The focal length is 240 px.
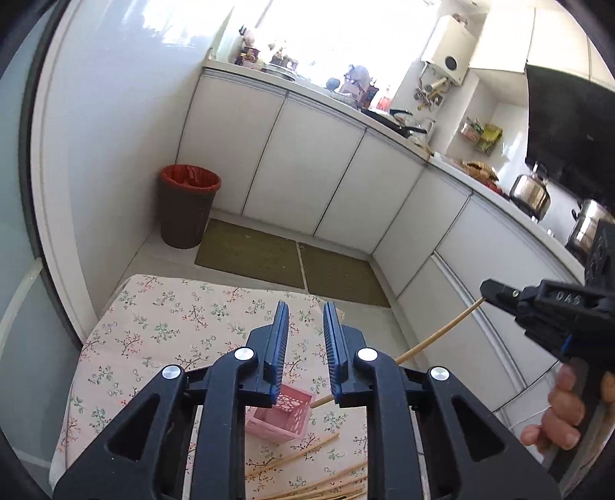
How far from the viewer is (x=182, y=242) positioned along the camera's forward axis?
91.5 centimetres

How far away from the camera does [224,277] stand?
0.91 metres

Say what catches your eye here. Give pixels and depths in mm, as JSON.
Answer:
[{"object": "red liner", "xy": [191, 176], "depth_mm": 930}, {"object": "small pink perforated basket", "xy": [277, 417], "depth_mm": 325}, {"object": "floral tablecloth", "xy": [161, 327], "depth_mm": 371}]

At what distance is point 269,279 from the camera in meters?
1.02

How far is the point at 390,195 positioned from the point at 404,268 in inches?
15.78

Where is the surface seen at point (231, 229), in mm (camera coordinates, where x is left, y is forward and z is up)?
(399, 1192, 118)

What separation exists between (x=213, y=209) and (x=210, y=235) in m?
0.16

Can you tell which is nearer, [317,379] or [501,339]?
[317,379]

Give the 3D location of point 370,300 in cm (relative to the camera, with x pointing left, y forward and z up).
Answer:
(-33.1, 119.8, -25.4)

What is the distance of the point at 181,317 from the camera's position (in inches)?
16.09

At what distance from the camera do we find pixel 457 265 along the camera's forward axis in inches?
32.80

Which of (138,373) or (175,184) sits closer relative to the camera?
(138,373)

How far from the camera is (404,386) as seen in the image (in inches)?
2.43

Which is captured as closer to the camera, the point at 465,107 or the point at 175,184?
the point at 175,184

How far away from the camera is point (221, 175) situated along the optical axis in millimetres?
1034

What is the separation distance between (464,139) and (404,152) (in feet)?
2.19

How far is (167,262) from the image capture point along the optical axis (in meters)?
0.83

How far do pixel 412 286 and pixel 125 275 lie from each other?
123.3 cm
